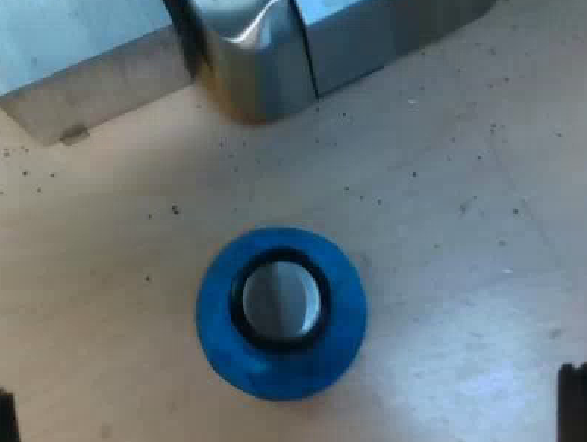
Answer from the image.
The direct distance between the spot at [66, 204] and the blue tamper at pixel [283, 311] works out to 78 mm.
The spot at [13, 196] and the spot at [556, 152] are 168 mm apart.
As the crow flies, the spot at [96, 27] to the spot at [236, 277] is 78 mm.
Along the camera's viewing axis, the blue tamper at pixel [283, 311] is 247 mm out.
